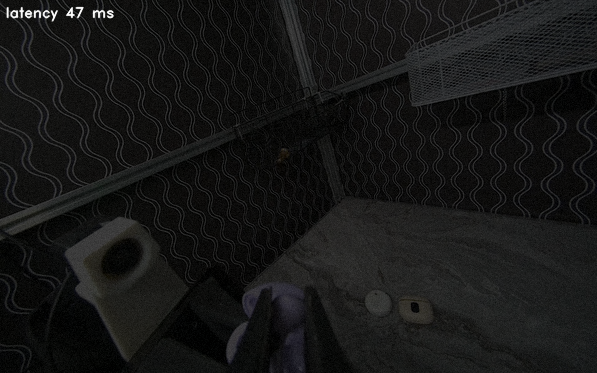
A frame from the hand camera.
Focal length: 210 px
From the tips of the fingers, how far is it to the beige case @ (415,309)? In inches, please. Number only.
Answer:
15.4
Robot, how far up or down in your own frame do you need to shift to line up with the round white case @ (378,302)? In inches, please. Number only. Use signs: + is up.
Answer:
-11.6
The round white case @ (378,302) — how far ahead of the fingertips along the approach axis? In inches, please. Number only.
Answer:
7.8
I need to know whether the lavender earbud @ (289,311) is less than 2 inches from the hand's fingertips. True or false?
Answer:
true
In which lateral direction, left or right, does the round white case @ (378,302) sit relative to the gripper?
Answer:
right
